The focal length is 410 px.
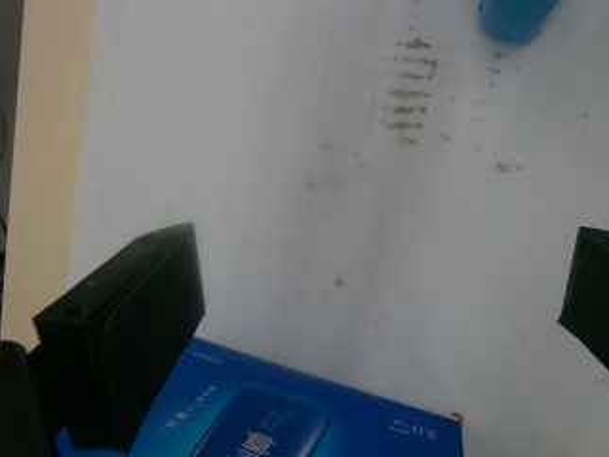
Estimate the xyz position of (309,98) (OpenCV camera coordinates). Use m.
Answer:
(0.004, -0.096, 0.307)

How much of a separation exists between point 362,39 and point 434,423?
0.28m

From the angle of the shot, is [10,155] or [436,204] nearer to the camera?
[436,204]

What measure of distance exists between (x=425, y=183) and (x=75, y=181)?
31.8 centimetres

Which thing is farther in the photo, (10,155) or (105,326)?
(10,155)

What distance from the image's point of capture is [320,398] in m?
0.30

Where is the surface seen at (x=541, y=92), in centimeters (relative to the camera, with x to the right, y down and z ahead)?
(15.7, -9.0, 26.0)

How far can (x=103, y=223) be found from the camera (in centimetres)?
37.3

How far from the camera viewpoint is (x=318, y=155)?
0.31 meters

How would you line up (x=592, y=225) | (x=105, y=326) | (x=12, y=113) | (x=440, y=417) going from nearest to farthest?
(x=105, y=326), (x=592, y=225), (x=440, y=417), (x=12, y=113)

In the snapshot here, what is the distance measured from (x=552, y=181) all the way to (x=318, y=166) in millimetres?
164

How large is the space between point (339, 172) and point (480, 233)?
0.11 meters

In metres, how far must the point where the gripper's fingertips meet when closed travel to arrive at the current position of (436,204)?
0.19

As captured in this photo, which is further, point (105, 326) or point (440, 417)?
point (440, 417)

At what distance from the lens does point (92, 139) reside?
0.37m

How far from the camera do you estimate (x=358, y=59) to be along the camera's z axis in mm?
293

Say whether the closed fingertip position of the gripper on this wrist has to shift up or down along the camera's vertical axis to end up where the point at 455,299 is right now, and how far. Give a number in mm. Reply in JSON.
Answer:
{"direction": "down", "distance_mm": 44}

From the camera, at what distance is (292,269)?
32.6 cm

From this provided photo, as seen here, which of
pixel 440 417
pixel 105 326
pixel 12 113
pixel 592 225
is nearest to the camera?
pixel 105 326

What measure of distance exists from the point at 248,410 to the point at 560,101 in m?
0.29

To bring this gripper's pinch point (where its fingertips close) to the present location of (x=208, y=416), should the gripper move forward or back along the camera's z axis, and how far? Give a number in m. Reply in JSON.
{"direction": "forward", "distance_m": 0.147}

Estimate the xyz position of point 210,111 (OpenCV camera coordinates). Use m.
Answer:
(-0.073, -0.092, 0.331)

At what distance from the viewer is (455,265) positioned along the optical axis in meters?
0.29

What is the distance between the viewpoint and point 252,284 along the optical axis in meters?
0.34

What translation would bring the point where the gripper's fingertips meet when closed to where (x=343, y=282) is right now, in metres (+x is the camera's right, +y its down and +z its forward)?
(0.011, 0.034, 0.203)

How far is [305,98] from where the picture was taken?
1.009 feet

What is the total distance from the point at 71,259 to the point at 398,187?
0.30 m
